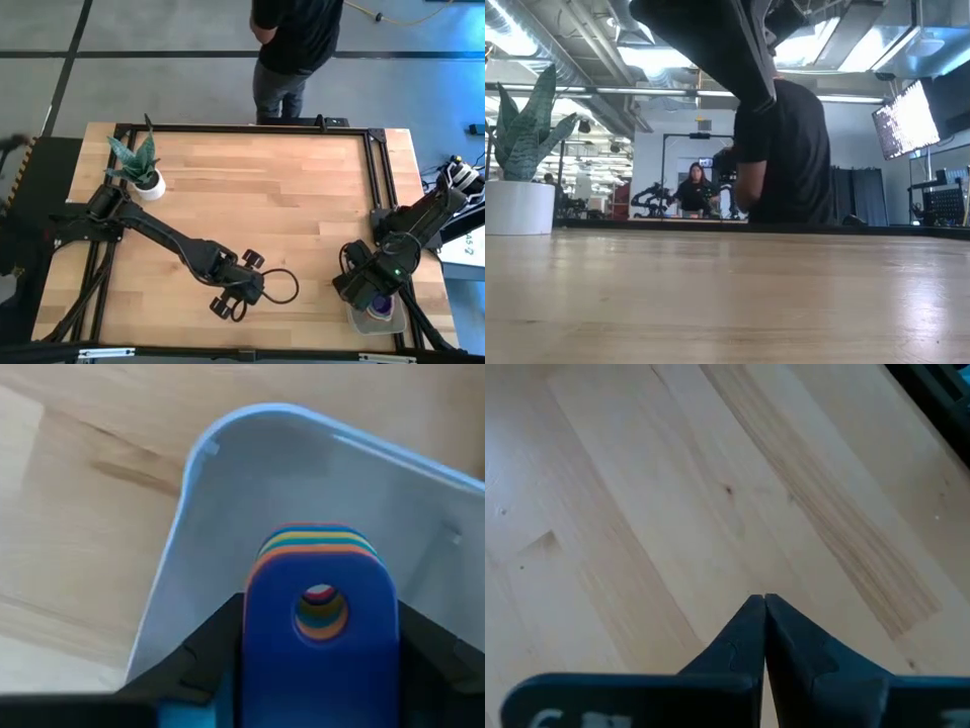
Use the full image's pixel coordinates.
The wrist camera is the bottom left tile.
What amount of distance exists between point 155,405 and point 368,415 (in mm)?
89

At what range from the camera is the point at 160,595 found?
184mm

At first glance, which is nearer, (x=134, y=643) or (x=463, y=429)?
(x=463, y=429)

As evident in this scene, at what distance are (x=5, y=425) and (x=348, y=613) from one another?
15.2 centimetres

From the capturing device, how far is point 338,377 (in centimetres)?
15.6

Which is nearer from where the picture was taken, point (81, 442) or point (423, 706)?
point (423, 706)

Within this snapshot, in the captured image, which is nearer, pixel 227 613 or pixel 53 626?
pixel 227 613

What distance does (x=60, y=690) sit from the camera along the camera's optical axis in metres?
0.203

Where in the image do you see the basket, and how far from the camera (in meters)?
[235,458], 0.163 meters

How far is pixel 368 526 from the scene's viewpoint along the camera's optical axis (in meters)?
0.171

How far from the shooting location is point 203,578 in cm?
18.3

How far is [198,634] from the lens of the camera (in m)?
0.077

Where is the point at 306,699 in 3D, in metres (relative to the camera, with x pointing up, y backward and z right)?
(-0.029, -0.073, 0.012)

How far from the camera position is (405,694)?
2.87 inches

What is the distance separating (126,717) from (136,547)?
0.484 feet

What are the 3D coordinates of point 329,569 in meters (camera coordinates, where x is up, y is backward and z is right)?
(-0.005, -0.072, 0.016)

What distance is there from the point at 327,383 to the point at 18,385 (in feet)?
0.392

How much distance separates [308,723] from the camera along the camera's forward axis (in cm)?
7.3
